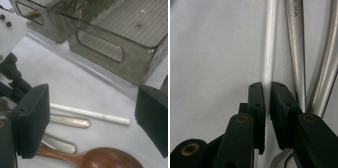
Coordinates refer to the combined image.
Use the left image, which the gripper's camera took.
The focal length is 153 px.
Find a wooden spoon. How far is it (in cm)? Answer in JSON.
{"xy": [106, 158], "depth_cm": 16.2}
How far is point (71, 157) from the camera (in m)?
0.173
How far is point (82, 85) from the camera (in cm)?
24.3
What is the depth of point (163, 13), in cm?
31.4
